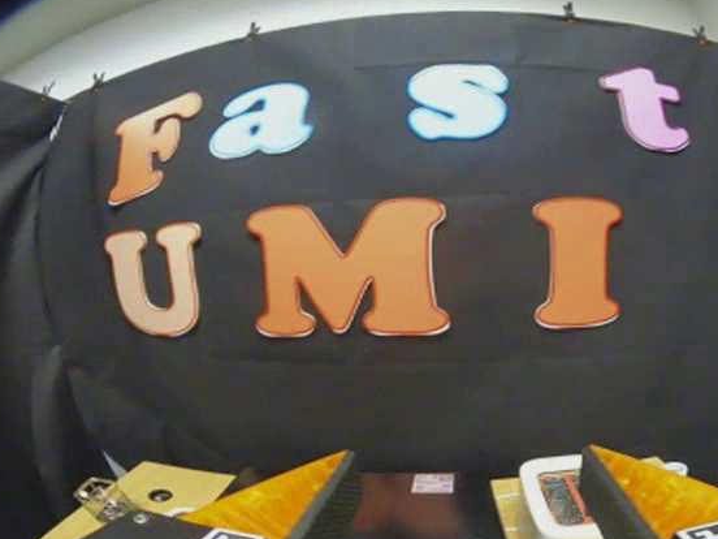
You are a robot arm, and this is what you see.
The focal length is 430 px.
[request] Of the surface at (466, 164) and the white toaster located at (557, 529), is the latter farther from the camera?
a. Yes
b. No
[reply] b
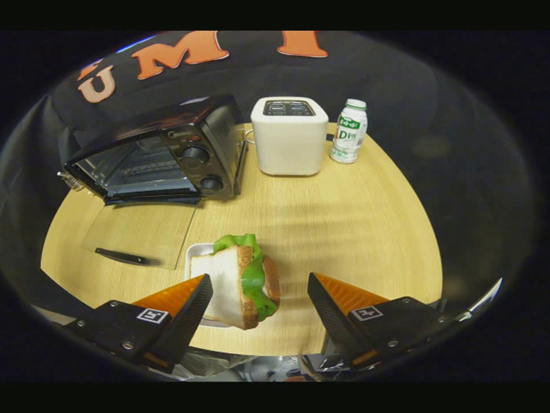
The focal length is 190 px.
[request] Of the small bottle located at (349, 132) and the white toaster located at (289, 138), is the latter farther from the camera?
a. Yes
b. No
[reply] b
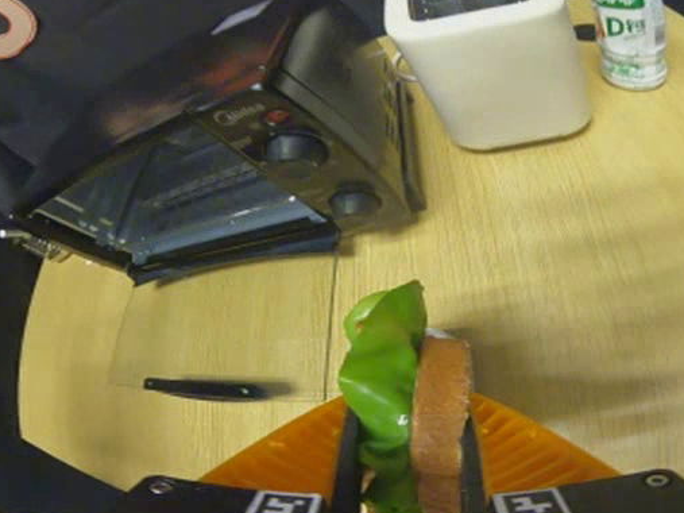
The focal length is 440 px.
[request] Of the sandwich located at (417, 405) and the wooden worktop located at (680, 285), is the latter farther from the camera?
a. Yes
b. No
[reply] a
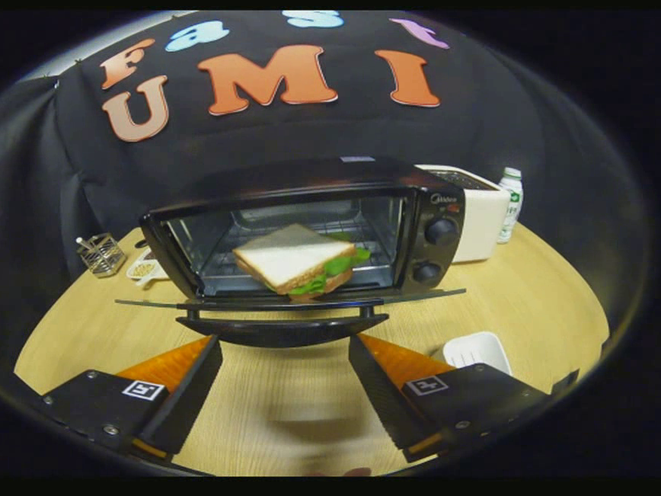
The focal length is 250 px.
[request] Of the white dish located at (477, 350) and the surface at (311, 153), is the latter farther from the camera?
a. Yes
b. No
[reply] a
